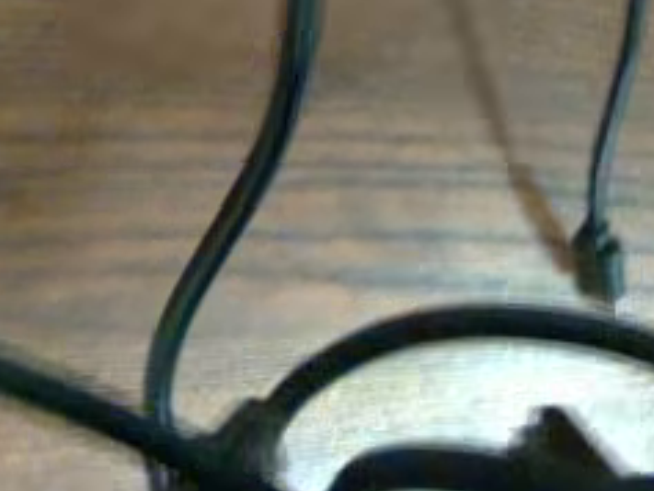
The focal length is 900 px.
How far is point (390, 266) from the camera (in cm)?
17.5
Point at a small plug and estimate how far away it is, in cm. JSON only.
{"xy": [600, 268], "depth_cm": 20.1}
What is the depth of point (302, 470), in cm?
17.2
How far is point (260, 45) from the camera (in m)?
0.16
